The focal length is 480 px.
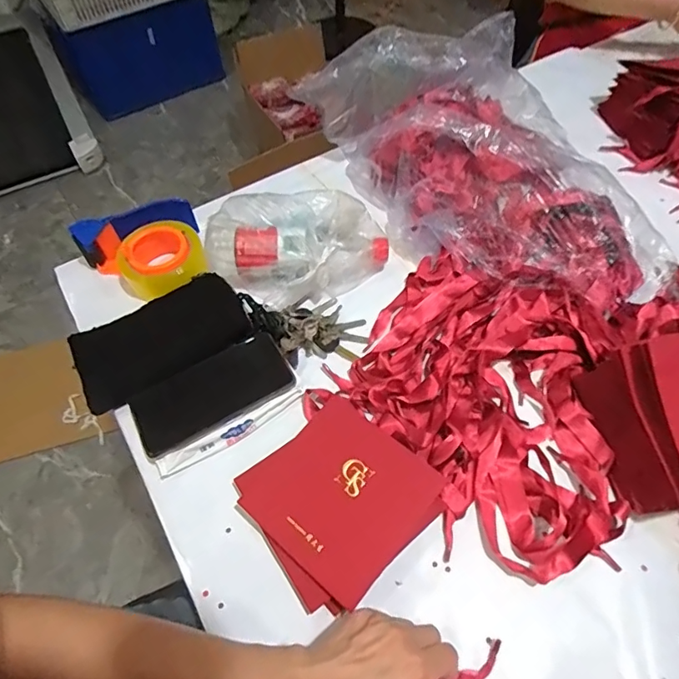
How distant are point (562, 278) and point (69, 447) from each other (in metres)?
1.35

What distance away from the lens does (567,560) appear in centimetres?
41.6

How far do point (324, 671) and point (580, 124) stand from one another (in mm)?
795

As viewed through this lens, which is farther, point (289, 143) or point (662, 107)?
point (289, 143)

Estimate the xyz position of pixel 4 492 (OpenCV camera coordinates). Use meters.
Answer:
(-0.931, 0.425, 1.343)

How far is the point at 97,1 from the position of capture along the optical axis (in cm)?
170.6

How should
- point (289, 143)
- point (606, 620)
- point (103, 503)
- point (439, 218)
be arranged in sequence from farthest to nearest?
point (289, 143) → point (103, 503) → point (439, 218) → point (606, 620)

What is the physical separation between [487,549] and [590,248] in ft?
1.18

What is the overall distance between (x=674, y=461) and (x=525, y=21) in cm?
95.3

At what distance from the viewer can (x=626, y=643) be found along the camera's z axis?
0.40m

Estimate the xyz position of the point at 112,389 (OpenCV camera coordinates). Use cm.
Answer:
(-25.1, 5.5, 53.4)

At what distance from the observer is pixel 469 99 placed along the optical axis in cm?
65.2

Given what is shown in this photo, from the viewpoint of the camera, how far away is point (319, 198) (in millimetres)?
598

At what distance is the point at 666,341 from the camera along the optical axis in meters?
0.41

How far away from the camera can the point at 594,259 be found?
1.848 ft

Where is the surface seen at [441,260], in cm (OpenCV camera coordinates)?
(12.9, -9.9, 60.9)

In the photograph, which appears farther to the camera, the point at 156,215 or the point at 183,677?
the point at 156,215

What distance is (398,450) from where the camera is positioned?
0.47 meters

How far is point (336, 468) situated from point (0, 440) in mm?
1880

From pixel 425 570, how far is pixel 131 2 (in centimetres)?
211.9

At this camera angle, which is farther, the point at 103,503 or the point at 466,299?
the point at 103,503

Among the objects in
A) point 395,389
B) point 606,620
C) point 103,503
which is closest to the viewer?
point 606,620

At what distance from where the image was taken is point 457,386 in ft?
1.72
